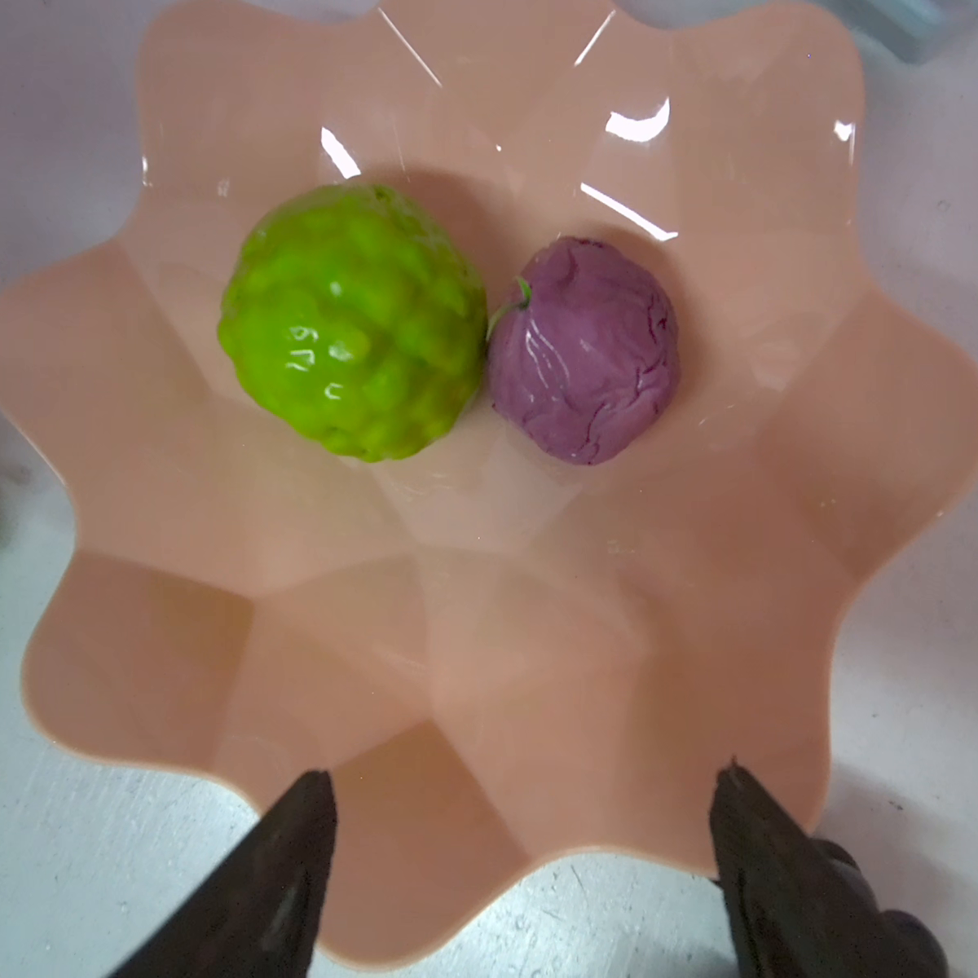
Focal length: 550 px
Do the jaws appear to the left of the purple ball at (584, 358)? Return JSON.
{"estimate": true}
In this image, would the purple ball at (584, 358) be right or left of the bumpy lime-green ball at (351, 328)? Return JSON.
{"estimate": "right"}
